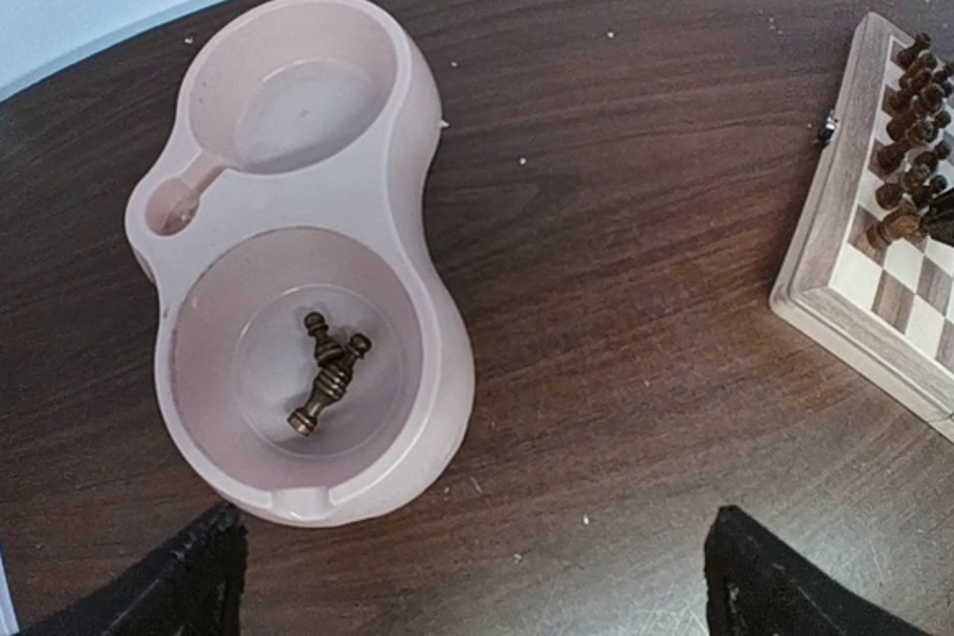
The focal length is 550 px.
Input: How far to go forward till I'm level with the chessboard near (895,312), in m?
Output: ~0.162 m
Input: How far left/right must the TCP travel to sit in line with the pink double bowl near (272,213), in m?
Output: 0.098 m left
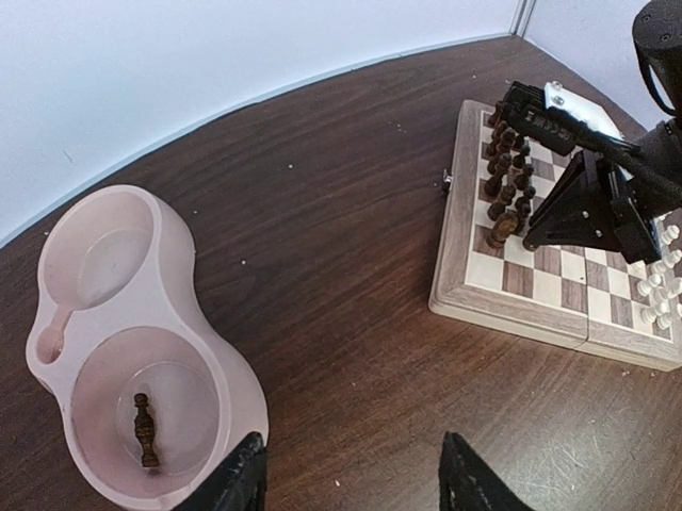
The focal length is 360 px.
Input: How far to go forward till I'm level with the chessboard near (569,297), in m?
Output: ~0.180 m
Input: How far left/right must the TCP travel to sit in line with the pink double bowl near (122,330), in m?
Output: 0.169 m left
